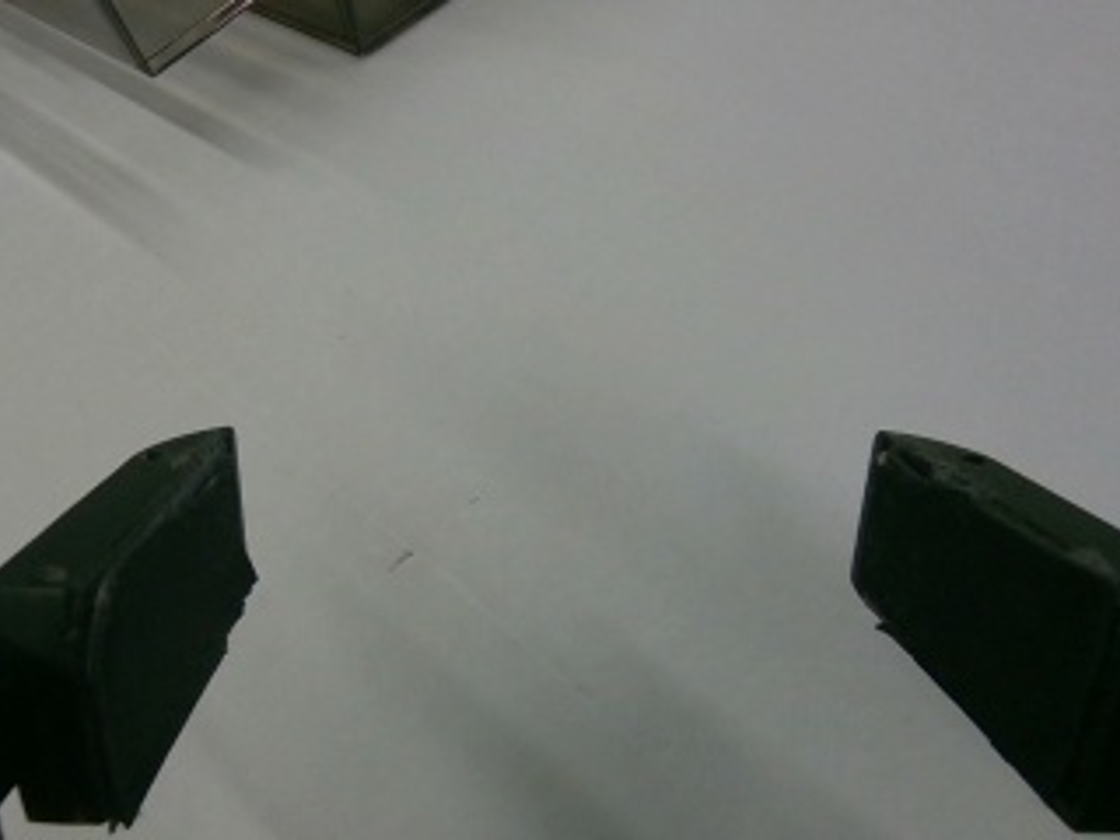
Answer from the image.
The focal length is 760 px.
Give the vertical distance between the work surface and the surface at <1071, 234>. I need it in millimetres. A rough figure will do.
0
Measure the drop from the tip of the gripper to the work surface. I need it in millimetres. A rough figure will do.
37
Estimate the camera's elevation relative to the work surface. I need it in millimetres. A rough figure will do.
133
